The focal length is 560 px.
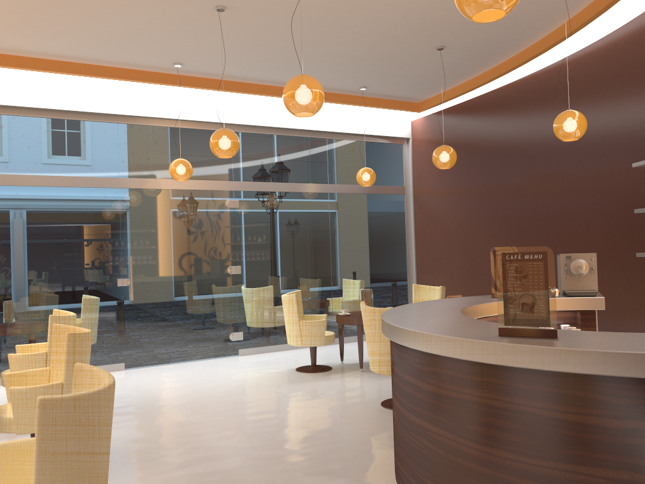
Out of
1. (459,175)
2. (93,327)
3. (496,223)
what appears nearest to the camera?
(93,327)

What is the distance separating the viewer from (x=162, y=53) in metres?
6.78

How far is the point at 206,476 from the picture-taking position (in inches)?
152

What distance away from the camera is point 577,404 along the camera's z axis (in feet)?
7.50

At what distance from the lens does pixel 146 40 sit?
20.8 ft

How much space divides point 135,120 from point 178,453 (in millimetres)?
5054

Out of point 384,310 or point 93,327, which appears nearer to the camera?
point 384,310

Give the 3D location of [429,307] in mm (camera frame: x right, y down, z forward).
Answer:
(768, 469, 4017)

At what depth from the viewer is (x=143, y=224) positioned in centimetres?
783

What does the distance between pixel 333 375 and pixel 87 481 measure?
15.8 feet

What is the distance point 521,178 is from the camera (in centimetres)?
765

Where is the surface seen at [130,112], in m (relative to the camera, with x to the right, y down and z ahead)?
(-2.65, -1.79, 7.71)

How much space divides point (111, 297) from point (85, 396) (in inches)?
225

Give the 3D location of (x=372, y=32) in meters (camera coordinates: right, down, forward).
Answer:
(0.57, -2.38, 6.36)

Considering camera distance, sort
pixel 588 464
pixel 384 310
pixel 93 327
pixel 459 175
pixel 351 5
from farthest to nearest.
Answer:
pixel 459 175
pixel 93 327
pixel 351 5
pixel 384 310
pixel 588 464

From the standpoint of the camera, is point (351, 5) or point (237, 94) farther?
point (237, 94)

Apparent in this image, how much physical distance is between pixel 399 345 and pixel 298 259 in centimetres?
577

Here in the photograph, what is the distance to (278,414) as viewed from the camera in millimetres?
5277

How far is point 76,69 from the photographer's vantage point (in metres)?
7.00

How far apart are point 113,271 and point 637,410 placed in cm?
681

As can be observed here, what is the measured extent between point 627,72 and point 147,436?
5.89 m

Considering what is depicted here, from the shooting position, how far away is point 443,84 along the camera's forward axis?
8.45m
